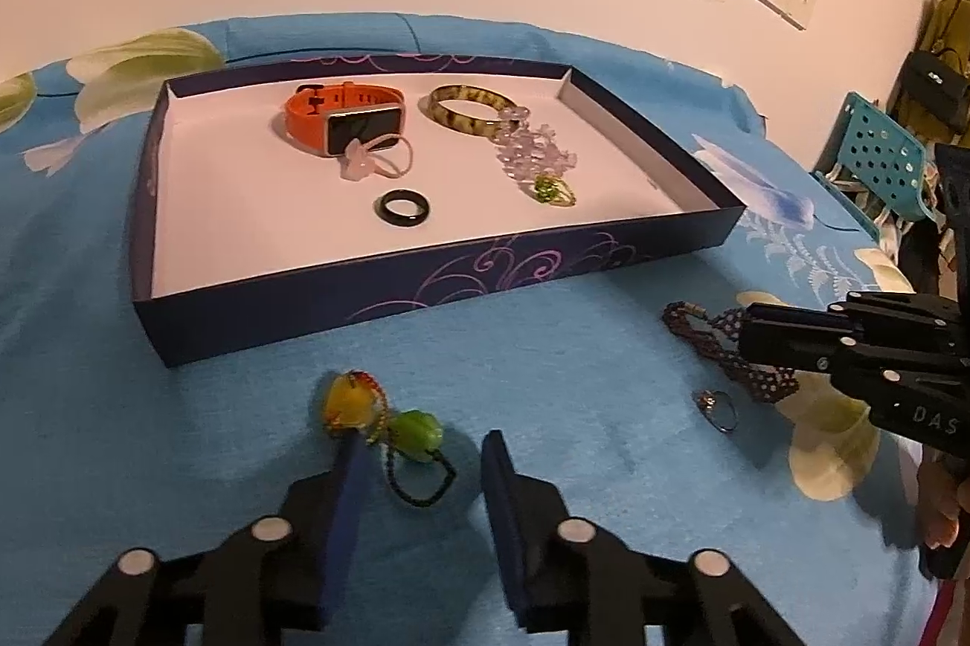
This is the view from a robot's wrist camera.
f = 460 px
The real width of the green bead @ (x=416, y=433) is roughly 15 mm.
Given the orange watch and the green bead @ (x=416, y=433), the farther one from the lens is the orange watch.
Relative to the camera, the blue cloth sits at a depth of 104 mm.
